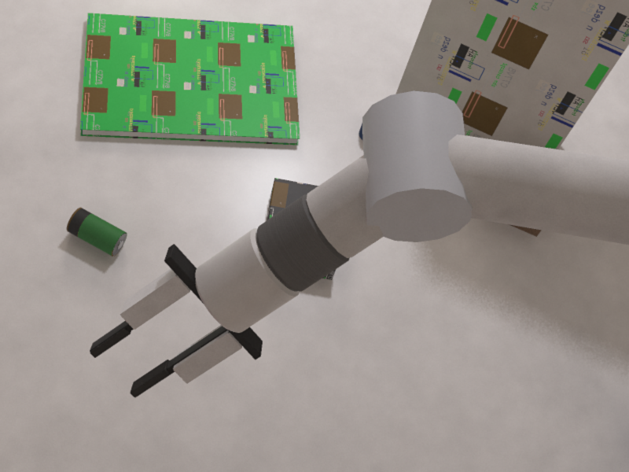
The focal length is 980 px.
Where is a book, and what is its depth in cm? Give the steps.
Location: (189, 80)
Endpoints: (84, 74), (297, 87)
Size in pixels = √((297 - 84)² + (87 - 74)²) = 213 px
True size ≈ 22.0 cm
Depth = focal length · true size / size in pixels = 980 · 22.0 / 213 = 101.2 cm
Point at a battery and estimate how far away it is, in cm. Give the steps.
Location: (96, 231)
Endpoints: (71, 217), (122, 245)
Size in pixels = √((122 - 71)² + (245 - 217)²) = 58 px
True size ≈ 5.3 cm
Depth = focal length · true size / size in pixels = 980 · 5.3 / 58 = 89.6 cm
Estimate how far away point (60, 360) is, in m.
0.865
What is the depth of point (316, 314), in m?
0.927
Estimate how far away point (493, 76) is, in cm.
96.8
